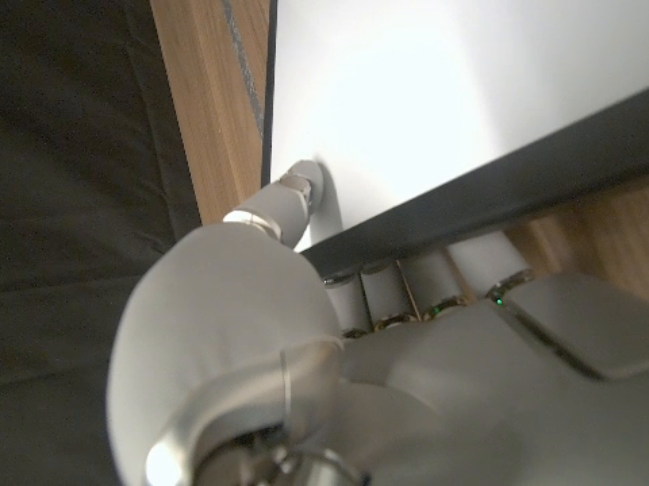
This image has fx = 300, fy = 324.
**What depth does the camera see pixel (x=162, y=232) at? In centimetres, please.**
roughly 49 cm

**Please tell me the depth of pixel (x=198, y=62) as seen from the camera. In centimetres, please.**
roughly 44 cm

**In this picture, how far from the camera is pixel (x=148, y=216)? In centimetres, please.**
roughly 48 cm

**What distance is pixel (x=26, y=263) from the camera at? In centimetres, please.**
roughly 38 cm

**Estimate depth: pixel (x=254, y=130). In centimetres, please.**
roughly 35 cm

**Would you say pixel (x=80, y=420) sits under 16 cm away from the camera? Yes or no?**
no

